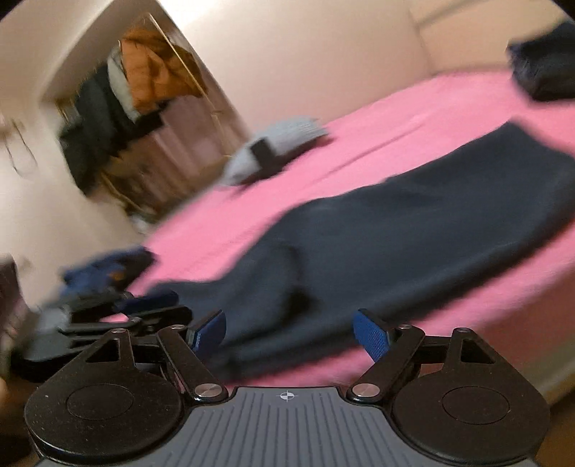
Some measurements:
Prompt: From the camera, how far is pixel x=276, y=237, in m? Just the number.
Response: 0.364

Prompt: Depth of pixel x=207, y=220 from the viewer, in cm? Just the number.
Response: 93.6

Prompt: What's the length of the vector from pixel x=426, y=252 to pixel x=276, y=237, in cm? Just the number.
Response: 20.0

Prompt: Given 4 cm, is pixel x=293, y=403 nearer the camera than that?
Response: Nope.

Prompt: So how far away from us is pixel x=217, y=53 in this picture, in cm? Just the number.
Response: 126.7

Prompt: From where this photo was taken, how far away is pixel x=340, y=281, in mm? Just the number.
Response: 252

